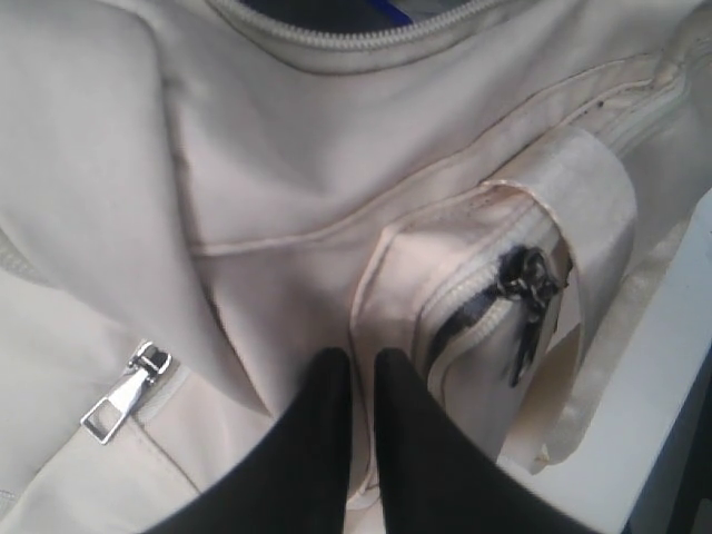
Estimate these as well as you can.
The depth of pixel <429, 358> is twelve centimetres.
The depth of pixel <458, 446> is eight centimetres.
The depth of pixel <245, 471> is seven centimetres.
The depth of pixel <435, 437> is eight centimetres.
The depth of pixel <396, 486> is nine centimetres.
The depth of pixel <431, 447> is eight centimetres.
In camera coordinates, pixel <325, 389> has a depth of ten centimetres.
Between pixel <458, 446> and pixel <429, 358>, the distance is four centimetres.
